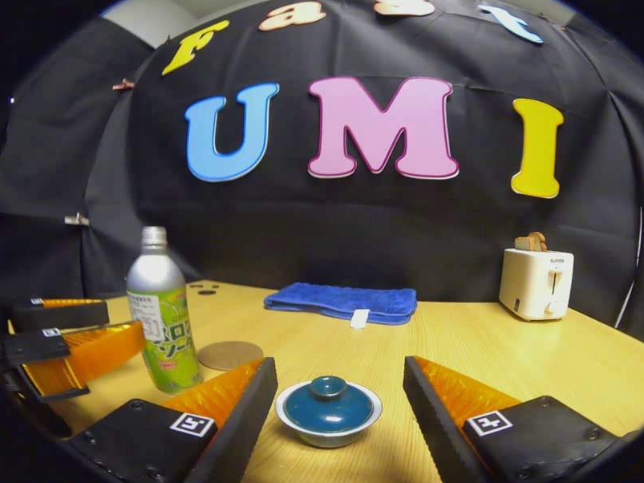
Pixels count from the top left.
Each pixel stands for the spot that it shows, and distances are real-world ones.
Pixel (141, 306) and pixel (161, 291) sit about 1.0 in from each other.
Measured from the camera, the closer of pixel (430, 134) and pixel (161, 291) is pixel (161, 291).
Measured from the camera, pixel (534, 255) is 16.5 in away.
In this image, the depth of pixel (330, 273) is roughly 29.2 in.
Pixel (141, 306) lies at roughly 7.2 in from the camera.
